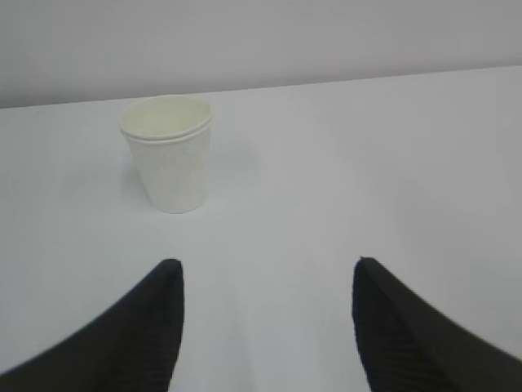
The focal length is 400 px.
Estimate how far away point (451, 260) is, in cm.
31.1
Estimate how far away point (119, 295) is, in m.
0.284
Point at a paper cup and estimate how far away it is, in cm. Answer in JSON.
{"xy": [169, 156], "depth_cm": 31.0}
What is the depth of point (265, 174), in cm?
40.1
